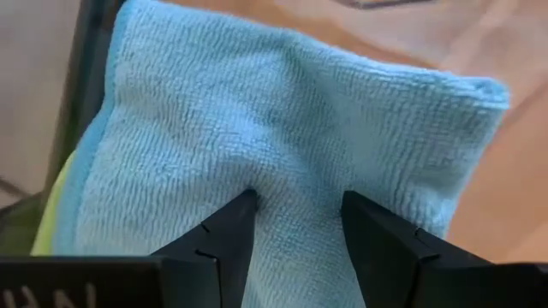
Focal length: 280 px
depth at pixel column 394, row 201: 9 centimetres.
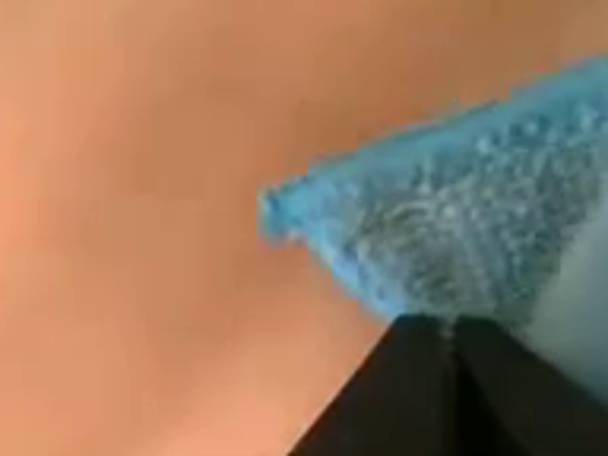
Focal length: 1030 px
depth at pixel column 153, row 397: 12 centimetres.
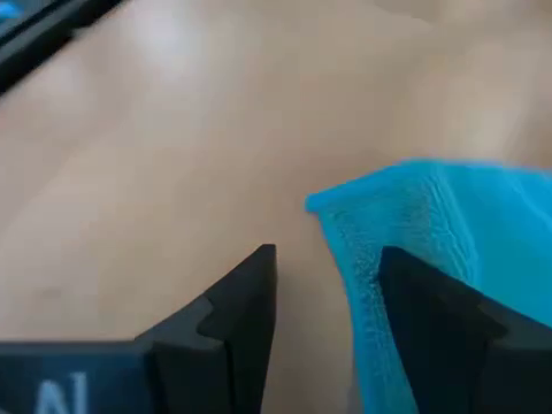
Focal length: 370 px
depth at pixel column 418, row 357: 9 centimetres.
